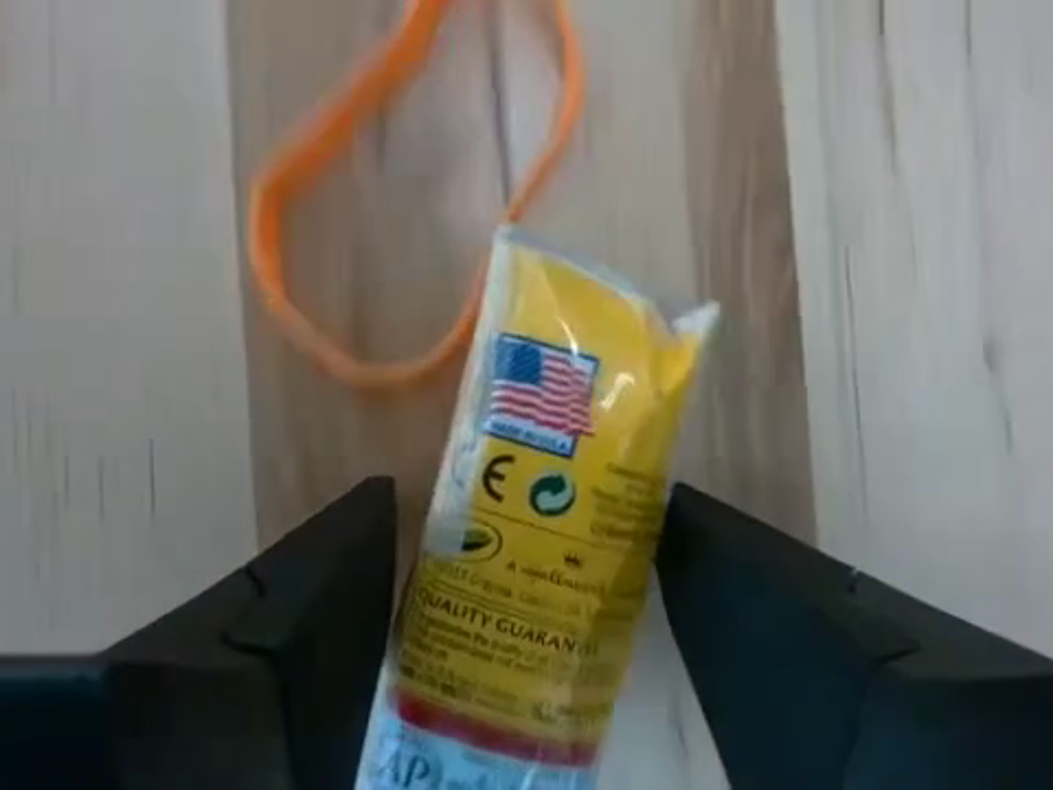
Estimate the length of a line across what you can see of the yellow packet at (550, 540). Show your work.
Actual size: about 3.0 cm
Opposite edges: (431, 509), (650, 566)
Size in the image = sqrt((650 - 431)^2 + (566 - 509)^2) = 226 px
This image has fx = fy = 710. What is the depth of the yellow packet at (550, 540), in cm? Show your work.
Distance = focal length * actual size / size in the image = 710 * 3.0 / 226 = 9.4 cm
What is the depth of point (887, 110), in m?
0.113
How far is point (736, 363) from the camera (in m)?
0.112
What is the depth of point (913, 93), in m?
0.113
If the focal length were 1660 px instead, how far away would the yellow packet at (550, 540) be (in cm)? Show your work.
Distance = focal length * actual size / size in the image = 1660 * 3.0 / 226 = 22.0 cm
